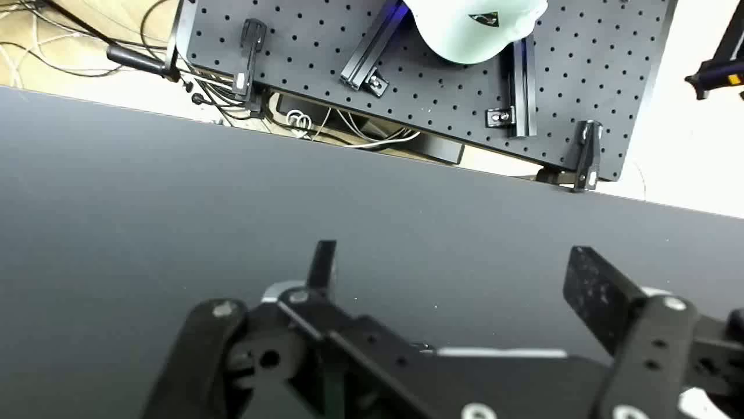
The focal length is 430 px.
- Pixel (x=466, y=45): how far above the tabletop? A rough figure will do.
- Roughly 6 cm.
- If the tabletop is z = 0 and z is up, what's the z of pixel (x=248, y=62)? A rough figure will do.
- Roughly 2 cm.
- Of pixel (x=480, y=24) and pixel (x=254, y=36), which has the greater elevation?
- Pixel (x=480, y=24).
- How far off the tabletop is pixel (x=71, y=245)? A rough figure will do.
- Roughly 0 cm.
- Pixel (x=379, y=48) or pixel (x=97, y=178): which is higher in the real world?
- Pixel (x=379, y=48).
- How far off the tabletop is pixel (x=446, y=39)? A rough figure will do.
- Roughly 7 cm.
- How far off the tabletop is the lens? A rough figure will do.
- Roughly 60 cm.
